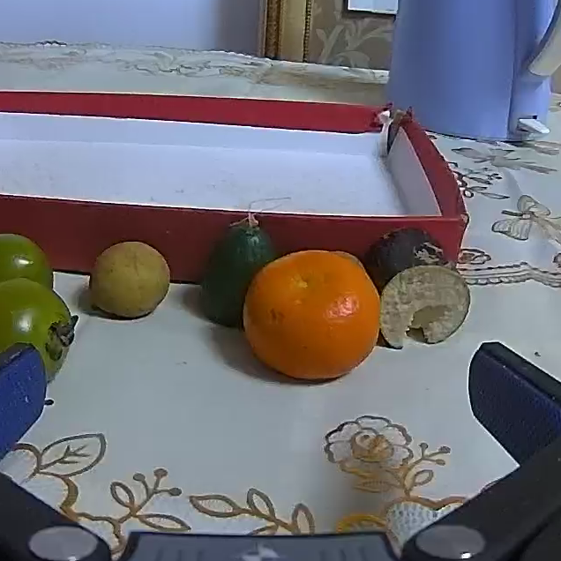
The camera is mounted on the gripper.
Prompt: If the wrist camera were rolled a half turn about its viewing axis before the shot, which side of the blue kettle would the orange located at (311, 306) appear on, right or left?
Response: right

Prompt: If someone viewed this photo upside down, would the orange located at (311, 306) look higher than the blue kettle to them?
Response: yes

Prompt: Looking at a see-through print of this image from the printed side, is the blue kettle to the right or left of the orange located at (311, 306)?
Response: right

Prompt: A horizontal line sweeps up the photo from the bottom edge. Which of the blue kettle or the orange located at (311, 306) does it touch first?
Response: the orange

Prompt: Of the statements the blue kettle is nearer or the orange located at (311, 306) is nearer, regarding closeness to the lens, which one holds?
Response: the orange is nearer

Prompt: If a photographer sorted just the orange located at (311, 306) and the blue kettle into near and far layers, would the blue kettle go in the foreground or the background?
Response: the background

